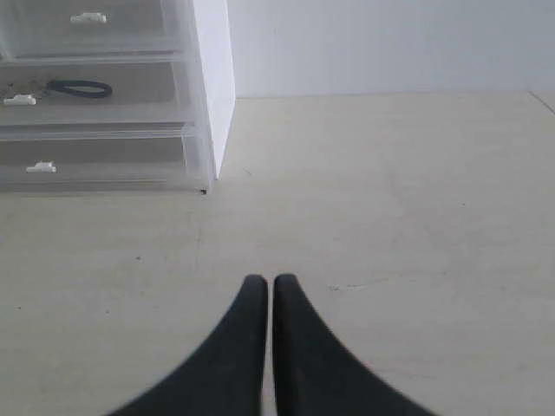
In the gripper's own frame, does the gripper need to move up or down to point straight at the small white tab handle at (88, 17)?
For pointing at the small white tab handle at (88, 17), the required vertical shift in the gripper's frame is up.
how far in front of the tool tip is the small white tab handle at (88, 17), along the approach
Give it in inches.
The small white tab handle at (88, 17) is 11.8 inches ahead.
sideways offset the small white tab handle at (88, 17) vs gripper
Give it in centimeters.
15.8 centimeters left or so.
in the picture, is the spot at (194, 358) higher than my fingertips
No.
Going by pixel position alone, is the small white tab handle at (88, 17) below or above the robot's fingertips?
The small white tab handle at (88, 17) appears above the robot's fingertips in the photo.
